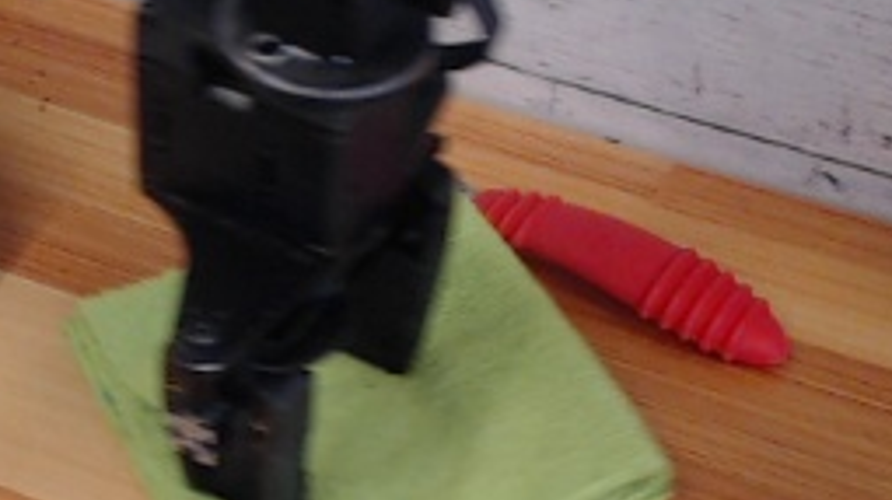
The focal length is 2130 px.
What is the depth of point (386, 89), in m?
0.387
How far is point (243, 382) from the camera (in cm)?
41.3
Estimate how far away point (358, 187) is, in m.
0.412
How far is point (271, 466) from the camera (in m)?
0.426
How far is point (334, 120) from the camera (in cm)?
39.2
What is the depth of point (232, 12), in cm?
39.6
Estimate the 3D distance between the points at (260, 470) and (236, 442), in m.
0.009
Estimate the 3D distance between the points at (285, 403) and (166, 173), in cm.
5.3
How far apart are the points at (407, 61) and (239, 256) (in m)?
0.054
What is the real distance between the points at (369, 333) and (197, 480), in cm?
6.0
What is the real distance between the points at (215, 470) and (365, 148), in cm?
8.3
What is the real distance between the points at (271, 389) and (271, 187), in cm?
3.9
